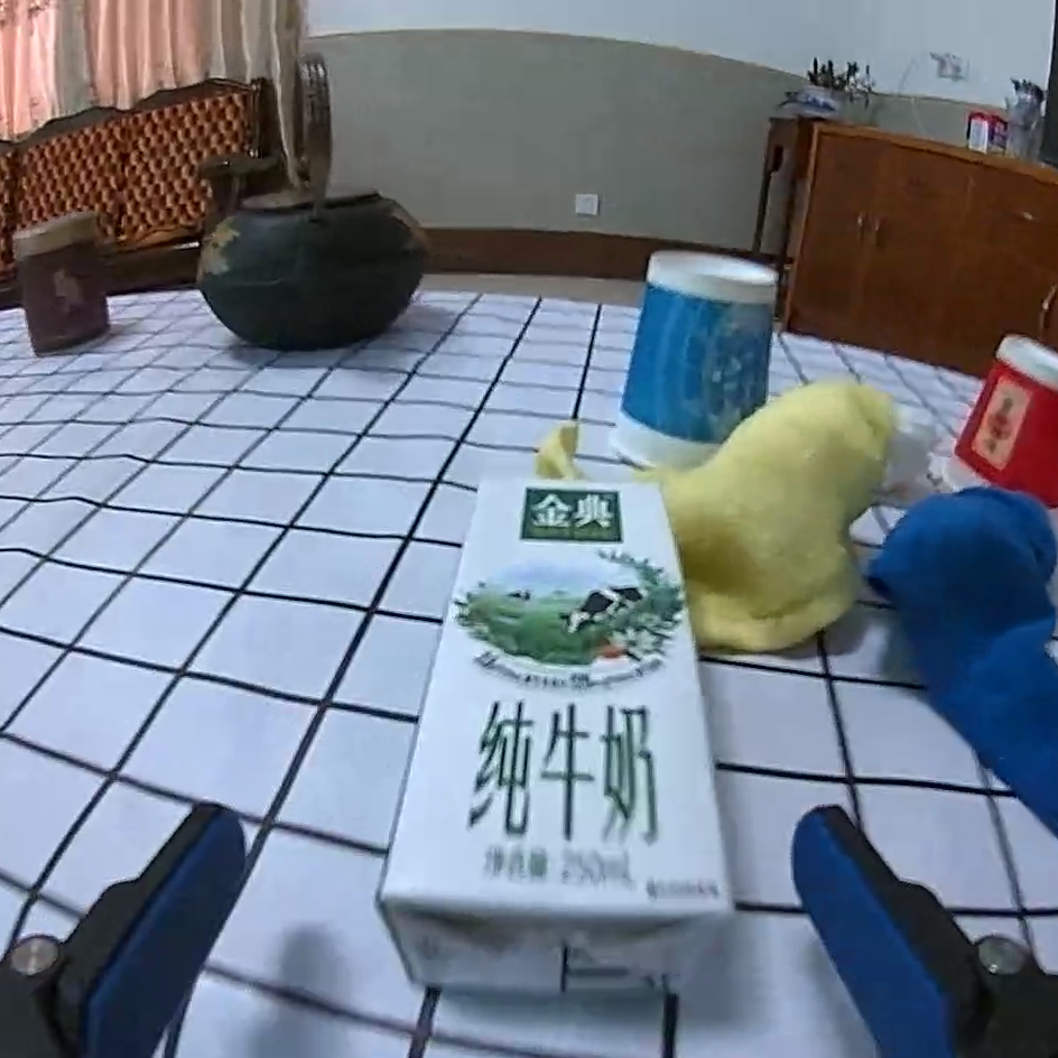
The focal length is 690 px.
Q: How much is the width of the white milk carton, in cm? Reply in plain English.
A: Just about 5.1cm.
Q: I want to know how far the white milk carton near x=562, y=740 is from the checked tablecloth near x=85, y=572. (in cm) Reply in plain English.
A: Looks like 19.0cm.
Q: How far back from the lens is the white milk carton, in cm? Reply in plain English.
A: About 11.5cm.
